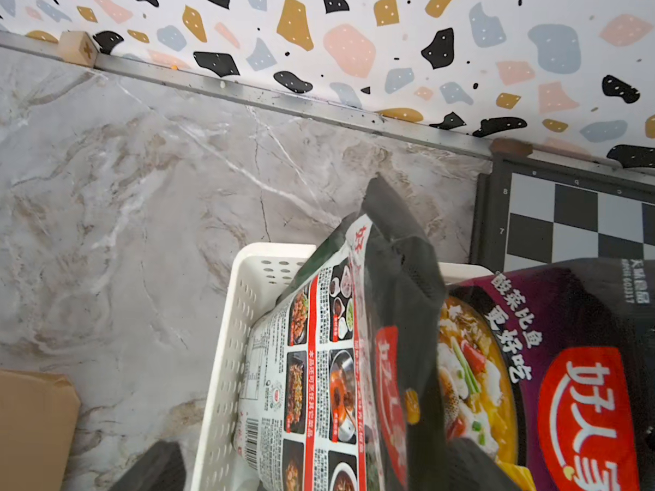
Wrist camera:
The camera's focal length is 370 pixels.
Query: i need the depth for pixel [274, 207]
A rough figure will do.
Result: Around 39 centimetres
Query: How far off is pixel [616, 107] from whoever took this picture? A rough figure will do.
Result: Around 37 centimetres
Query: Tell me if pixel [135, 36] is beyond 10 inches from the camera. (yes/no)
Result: Yes
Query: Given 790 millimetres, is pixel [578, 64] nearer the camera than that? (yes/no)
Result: Yes
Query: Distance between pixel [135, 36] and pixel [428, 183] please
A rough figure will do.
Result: Around 39 centimetres
